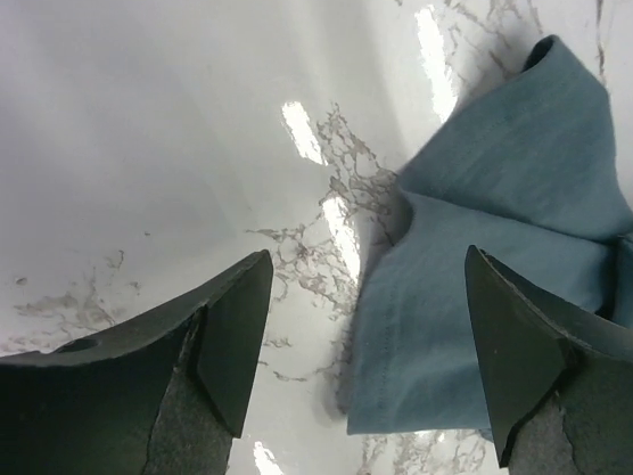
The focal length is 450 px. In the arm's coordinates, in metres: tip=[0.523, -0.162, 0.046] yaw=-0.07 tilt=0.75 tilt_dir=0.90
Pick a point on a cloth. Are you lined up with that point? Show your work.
Cloth: at (515, 179)
Where the gripper would land if it went straight down: (326, 228)
Error right in the image ≈ 0.090 m
Error up in the image ≈ 0.012 m
Image right, in the arm's axes = (cos(yaw), sin(yaw)) = (cos(-0.07), sin(-0.07)) = (0.998, -0.070)
Image up, in the arm's axes = (-sin(yaw), cos(yaw)) = (0.070, 0.998)
Move = error right × image right + error up × image up = 0.090 × (0.998, -0.070) + 0.012 × (0.070, 0.998) = (0.091, 0.006) m
Goal = tip + move = (0.523, -0.162) + (0.091, 0.006) = (0.614, -0.156) m
Distance to move = √(0.091² + 0.006²) = 0.091 m
Lined up (within 0.02 m)? 0.091 ≥ 0.02, so no
